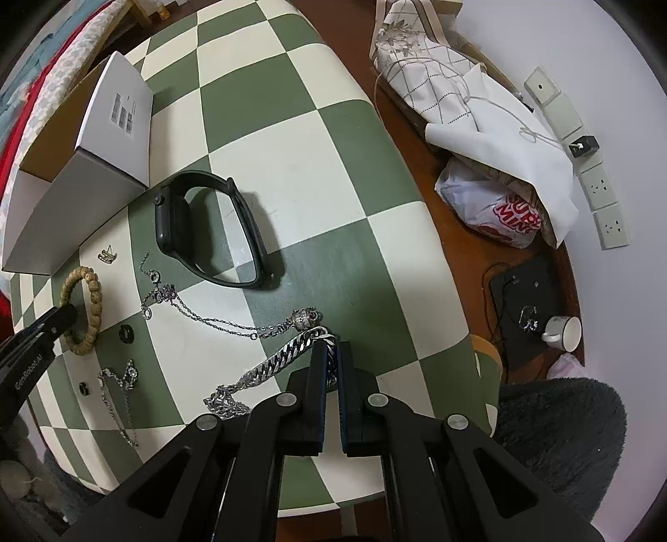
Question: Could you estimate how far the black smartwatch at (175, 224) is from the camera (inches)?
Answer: 4.3 in

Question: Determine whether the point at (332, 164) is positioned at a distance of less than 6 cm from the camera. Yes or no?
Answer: no

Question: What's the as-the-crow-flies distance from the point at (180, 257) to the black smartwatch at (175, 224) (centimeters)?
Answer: 1.7 cm

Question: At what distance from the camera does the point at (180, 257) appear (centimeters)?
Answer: 11.4 cm

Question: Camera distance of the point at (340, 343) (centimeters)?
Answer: 11.8 cm

